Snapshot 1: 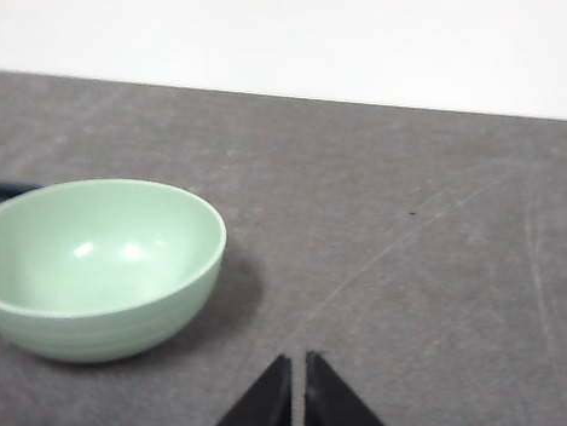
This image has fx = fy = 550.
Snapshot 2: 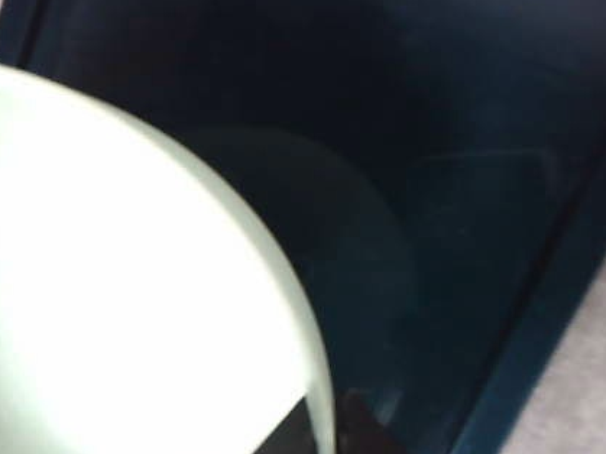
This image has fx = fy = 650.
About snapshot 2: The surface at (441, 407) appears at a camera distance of 6.0 in.
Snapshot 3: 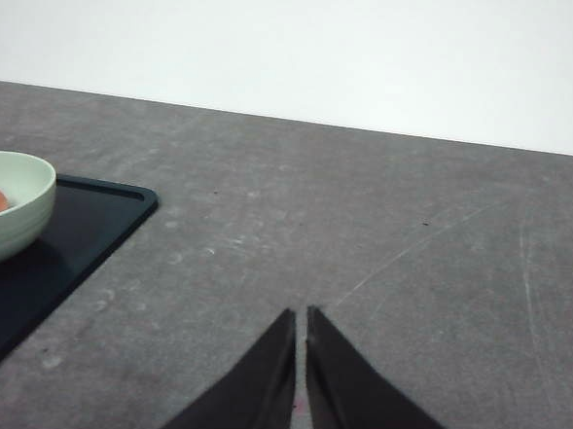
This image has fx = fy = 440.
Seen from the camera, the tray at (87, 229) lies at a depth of 15.6 in.
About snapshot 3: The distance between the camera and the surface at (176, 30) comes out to 27.2 in.
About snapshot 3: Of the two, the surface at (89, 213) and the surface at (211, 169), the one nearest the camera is the surface at (89, 213).
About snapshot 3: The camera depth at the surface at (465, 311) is 13.3 in.
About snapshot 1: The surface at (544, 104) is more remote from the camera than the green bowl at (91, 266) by 13.1 in.
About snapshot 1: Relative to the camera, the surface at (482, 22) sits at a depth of 25.8 in.
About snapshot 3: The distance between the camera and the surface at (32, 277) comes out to 13.1 in.
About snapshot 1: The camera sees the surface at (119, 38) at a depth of 27.5 in.
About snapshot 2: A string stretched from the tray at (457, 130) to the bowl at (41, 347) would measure 4.4 in.
